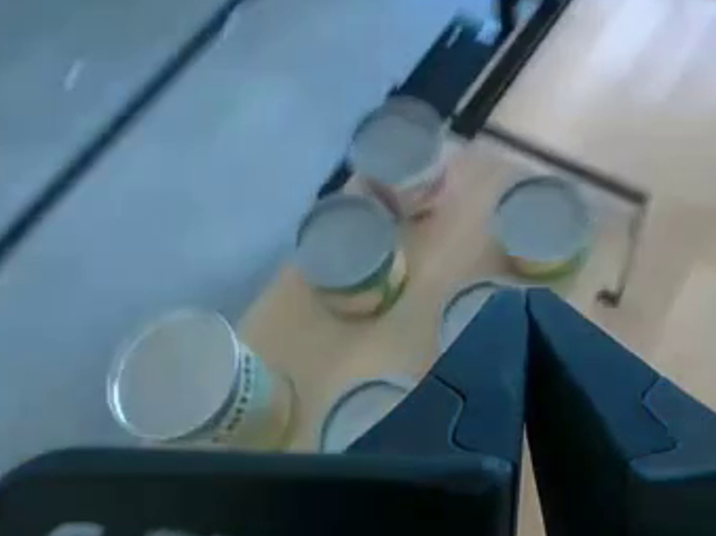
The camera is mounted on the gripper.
Need depth of the low yellow-green can at [351, 256] from the camera. Roughly is fine. Spell it out.
=> Forty-one centimetres
How much jaw opening does the low yellow-green can at [351, 256] require? Roughly is fine. Spell it out.
=> Seven centimetres
